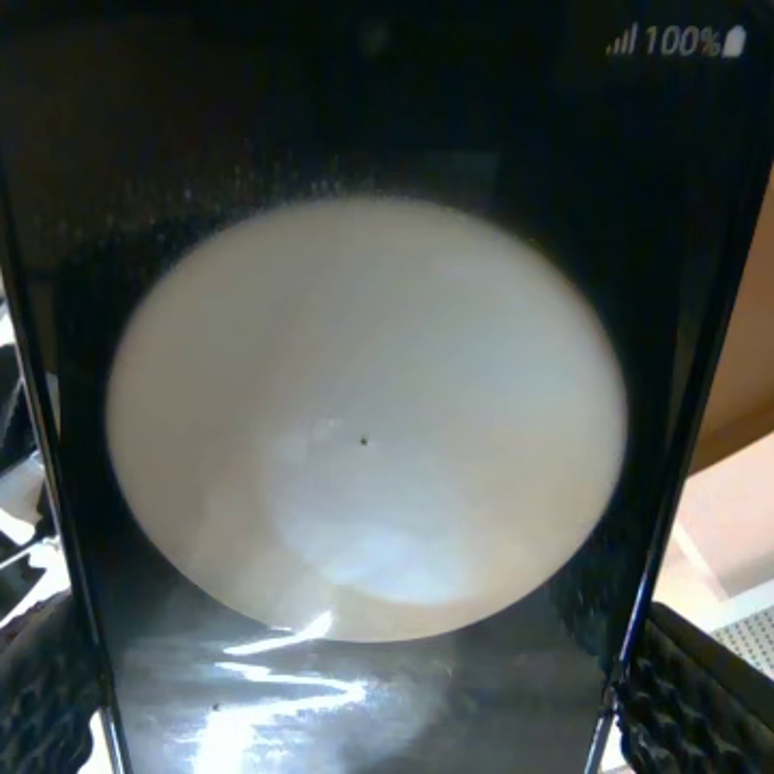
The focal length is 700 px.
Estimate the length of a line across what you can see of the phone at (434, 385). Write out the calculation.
Real size ≈ 7.2 cm
Edge pixels: (29, 385), (708, 385)
Size in the image = 708 - 29 = 679 px
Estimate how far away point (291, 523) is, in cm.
8.0
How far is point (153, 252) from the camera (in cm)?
6.8
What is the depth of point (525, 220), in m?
0.065
